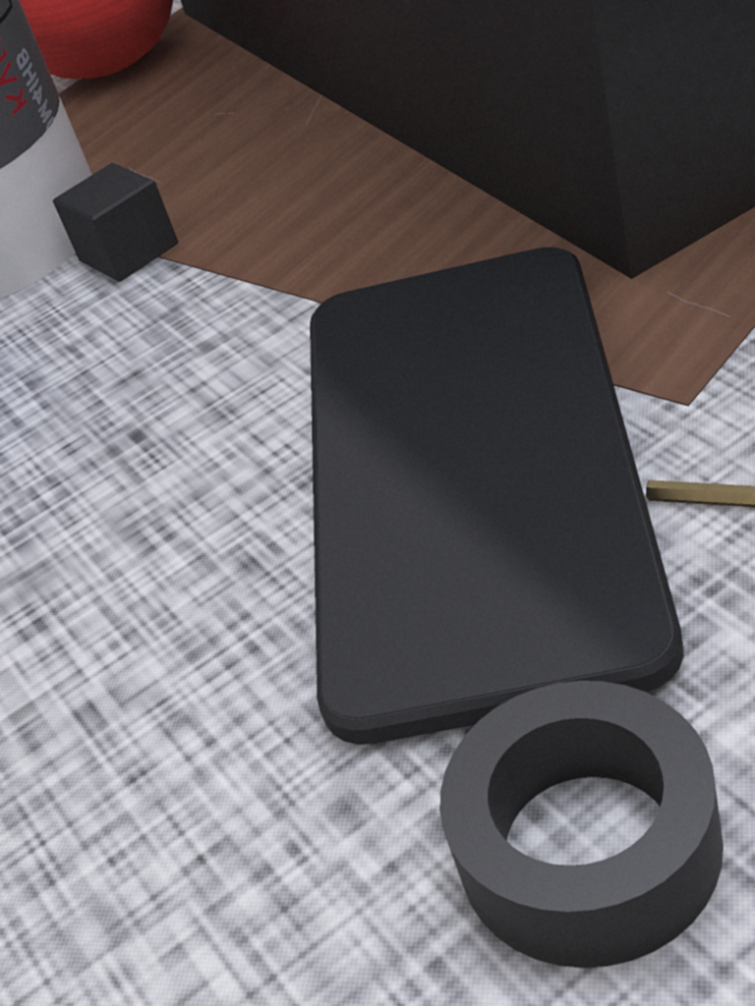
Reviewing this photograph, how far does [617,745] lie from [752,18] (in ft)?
0.68

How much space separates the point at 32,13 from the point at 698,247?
283 millimetres

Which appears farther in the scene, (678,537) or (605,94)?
(605,94)

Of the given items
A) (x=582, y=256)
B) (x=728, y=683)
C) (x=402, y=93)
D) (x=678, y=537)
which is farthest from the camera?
(x=402, y=93)

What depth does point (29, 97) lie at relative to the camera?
0.46 m

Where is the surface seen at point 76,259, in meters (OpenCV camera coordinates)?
(-0.101, -0.082, 0.485)

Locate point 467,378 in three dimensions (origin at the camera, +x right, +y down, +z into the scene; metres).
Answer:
(0.023, -0.032, 0.373)

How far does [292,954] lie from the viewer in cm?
27.3

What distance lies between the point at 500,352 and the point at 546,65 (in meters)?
0.08

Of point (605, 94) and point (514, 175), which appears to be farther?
point (514, 175)

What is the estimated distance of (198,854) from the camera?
29.5cm

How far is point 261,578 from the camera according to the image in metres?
0.35

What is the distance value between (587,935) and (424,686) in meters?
0.07

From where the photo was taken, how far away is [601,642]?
0.980ft

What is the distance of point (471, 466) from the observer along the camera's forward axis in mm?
348

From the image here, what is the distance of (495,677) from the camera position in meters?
0.30

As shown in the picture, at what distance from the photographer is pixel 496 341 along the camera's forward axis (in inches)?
15.03
